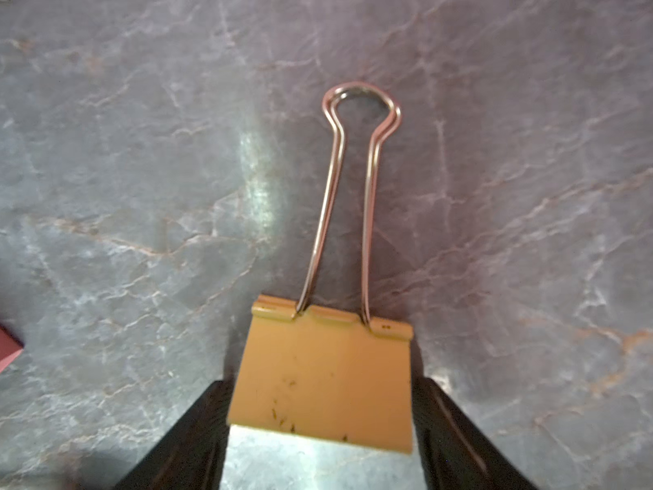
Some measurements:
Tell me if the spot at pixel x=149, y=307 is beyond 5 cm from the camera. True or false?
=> True.
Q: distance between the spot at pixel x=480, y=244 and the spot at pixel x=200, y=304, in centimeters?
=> About 9.6 cm.
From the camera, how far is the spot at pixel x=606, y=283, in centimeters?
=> About 9.4 cm.
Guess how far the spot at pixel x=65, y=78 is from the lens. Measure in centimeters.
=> About 8.3 cm.
